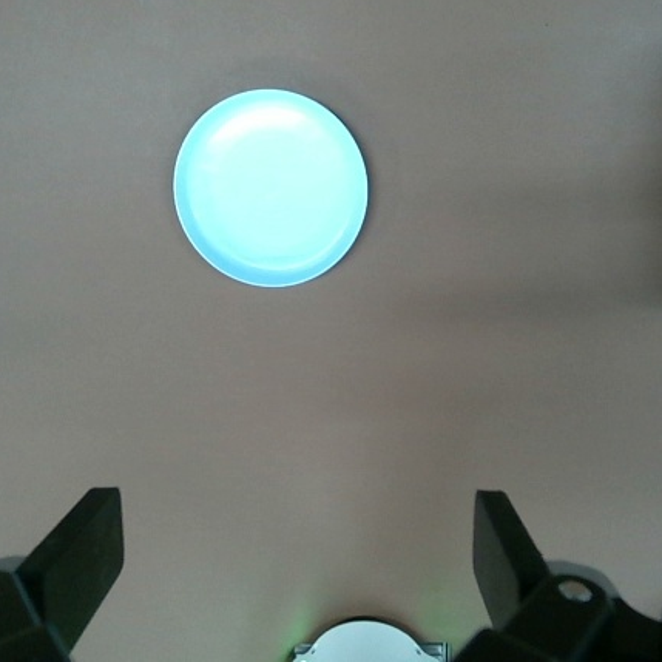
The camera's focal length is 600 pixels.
### how much further does the gripper need to advance to be level with the light blue plate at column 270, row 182
The fingertips would draw even with the light blue plate after a forward move of 16.6 in.

### Please report the up or down distance, in the wrist camera image, between the gripper's pointing line and the light blue plate.
To line the gripper up with the light blue plate in its own frame, it must move 5.4 in up.

### Give the horizontal offset in the image from the fingertips to the light blue plate.
Laterally, the light blue plate lies away from the gripper tips by 2.0 in left.

